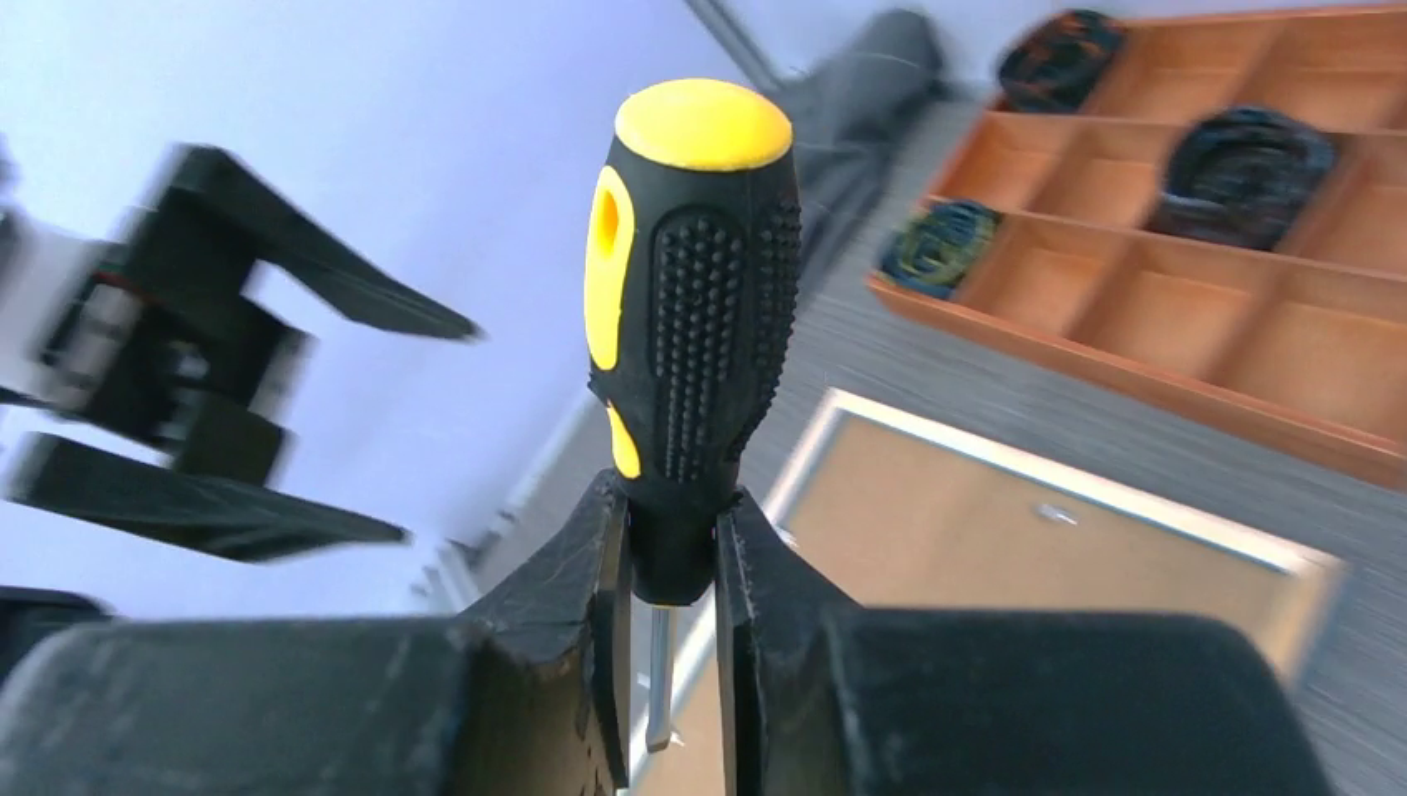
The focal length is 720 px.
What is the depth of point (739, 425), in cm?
10.8
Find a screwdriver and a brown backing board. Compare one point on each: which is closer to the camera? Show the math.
Screwdriver: at (696, 206), depth: about 8.4 cm
Brown backing board: at (1012, 523), depth: about 46.4 cm
Compare the depths: 8.4 < 46.4
Closer to the camera: screwdriver
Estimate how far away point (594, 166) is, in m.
0.859
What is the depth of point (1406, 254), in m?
0.388
